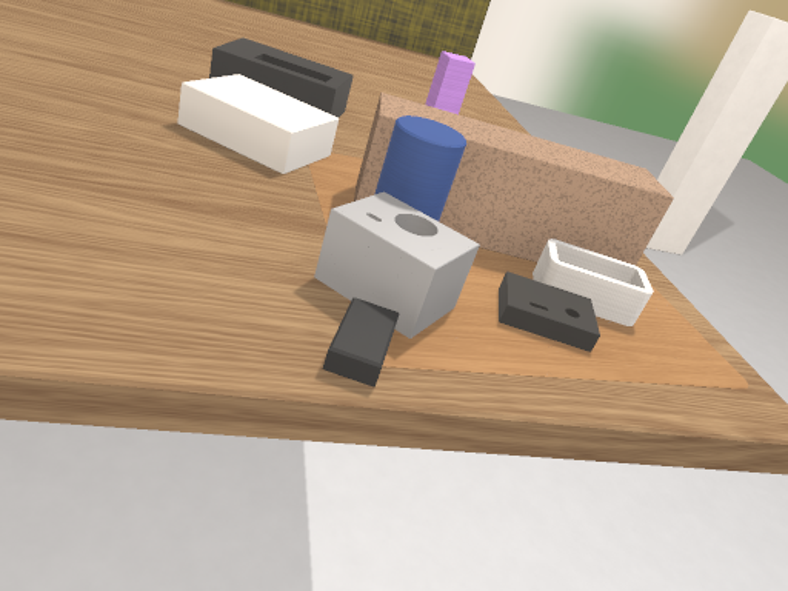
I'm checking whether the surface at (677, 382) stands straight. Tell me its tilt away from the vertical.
89°

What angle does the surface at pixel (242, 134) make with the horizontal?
90°

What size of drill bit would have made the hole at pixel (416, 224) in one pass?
27 millimetres

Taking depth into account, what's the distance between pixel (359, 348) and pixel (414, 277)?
56 millimetres

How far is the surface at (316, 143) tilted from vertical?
0°

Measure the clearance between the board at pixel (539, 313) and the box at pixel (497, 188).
56 millimetres

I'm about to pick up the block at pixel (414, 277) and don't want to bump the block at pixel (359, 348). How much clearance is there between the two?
4 millimetres

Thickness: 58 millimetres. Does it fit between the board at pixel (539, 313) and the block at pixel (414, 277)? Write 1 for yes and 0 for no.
0

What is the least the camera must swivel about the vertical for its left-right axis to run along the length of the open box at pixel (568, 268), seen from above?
8°

